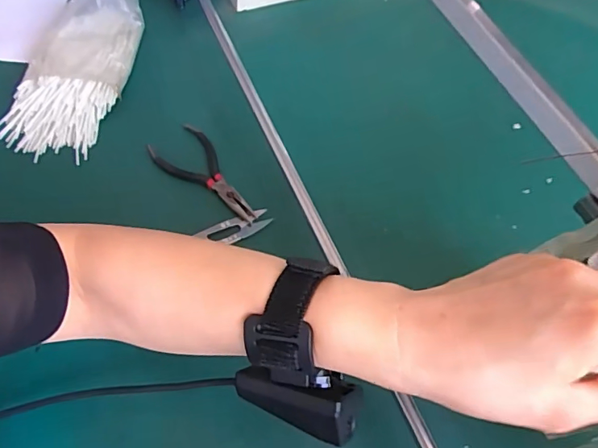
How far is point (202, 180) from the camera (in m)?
0.451
